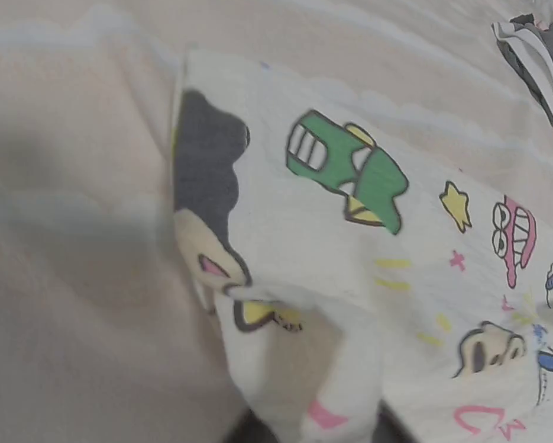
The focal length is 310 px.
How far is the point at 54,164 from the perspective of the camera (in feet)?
0.264

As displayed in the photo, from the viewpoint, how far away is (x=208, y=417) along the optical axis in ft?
0.237

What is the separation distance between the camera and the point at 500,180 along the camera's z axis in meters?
0.166

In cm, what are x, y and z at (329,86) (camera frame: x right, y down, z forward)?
(2.4, -6.4, 13.6)

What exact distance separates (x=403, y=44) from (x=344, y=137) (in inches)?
4.95

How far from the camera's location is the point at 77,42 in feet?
0.316

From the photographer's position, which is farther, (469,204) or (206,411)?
(469,204)

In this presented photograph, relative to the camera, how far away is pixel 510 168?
0.179 meters

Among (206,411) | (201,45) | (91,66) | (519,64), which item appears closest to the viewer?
(206,411)

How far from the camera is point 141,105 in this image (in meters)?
0.097

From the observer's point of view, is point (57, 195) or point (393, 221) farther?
point (393, 221)

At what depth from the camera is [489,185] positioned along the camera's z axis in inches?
6.24

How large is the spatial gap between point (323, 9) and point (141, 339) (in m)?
0.193

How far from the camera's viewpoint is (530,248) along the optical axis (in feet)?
0.446

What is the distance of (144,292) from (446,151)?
0.161 m

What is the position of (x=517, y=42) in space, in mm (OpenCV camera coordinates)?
(315, -245, 295)

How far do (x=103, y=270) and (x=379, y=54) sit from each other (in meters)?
0.181

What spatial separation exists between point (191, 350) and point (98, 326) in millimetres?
24

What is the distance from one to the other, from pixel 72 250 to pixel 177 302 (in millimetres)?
31

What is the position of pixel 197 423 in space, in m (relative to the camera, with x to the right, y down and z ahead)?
(-0.022, 0.052, 0.071)

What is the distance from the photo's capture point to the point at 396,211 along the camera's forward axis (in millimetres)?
120

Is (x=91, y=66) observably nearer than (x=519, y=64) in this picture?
Yes

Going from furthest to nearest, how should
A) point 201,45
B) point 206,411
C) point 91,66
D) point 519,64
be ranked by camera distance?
point 519,64, point 201,45, point 91,66, point 206,411
